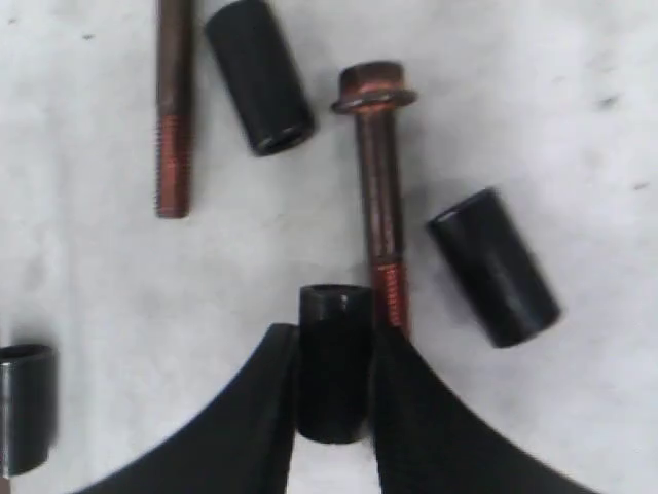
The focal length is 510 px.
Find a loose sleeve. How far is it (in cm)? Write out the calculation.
Location: (494, 268)
Edges: (457, 203), (533, 337)
Apparent size = sqrt((533 - 457)**2 + (337 - 203)**2) = 154 px
Real size ~ 3.5 cm
Depth = focal length * real size / apparent size = 510 * 3.5 / 154 = 11.6 cm
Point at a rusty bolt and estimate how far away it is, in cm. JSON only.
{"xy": [379, 197], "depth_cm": 12.8}
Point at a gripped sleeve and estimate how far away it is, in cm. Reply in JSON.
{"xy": [334, 360], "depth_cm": 11.2}
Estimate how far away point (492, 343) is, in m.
0.123
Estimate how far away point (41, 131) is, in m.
0.154
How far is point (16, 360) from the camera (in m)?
0.145
